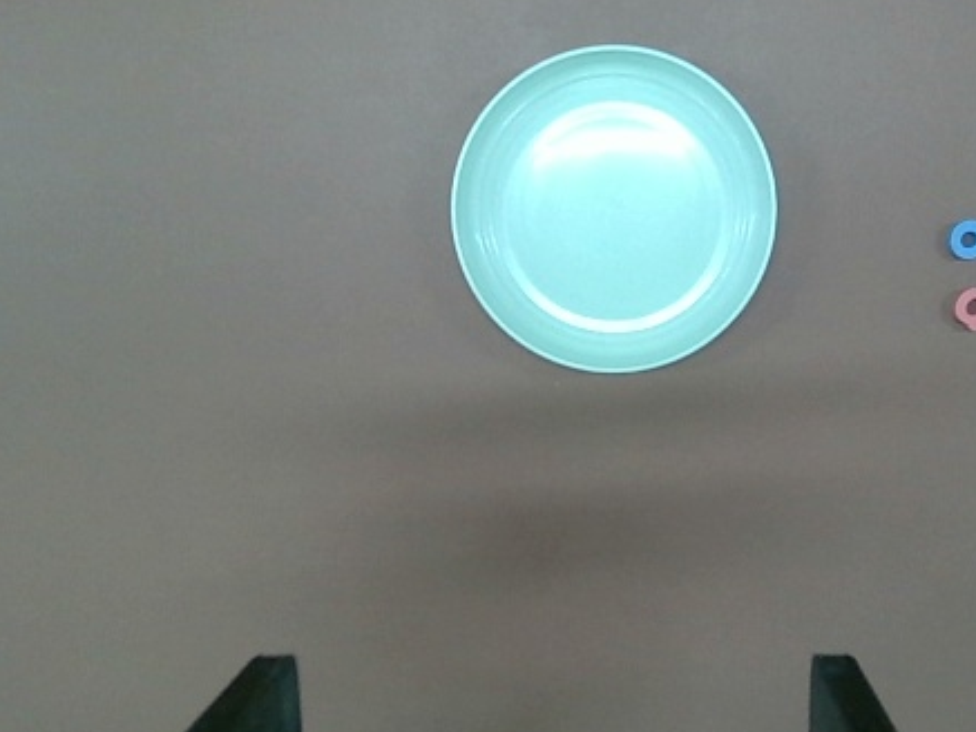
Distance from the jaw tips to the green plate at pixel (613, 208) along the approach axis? 39 cm
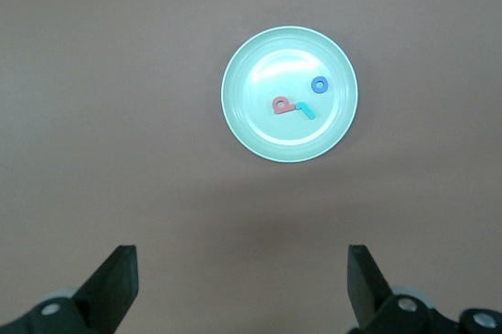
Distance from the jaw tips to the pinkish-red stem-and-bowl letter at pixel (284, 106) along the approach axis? 38 cm
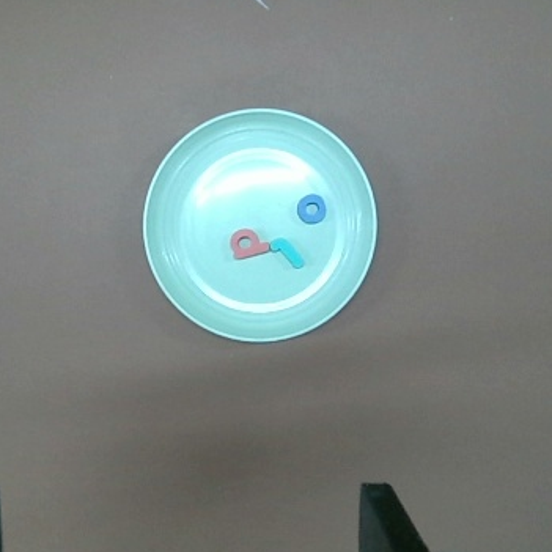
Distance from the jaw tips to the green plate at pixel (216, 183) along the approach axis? 38 cm
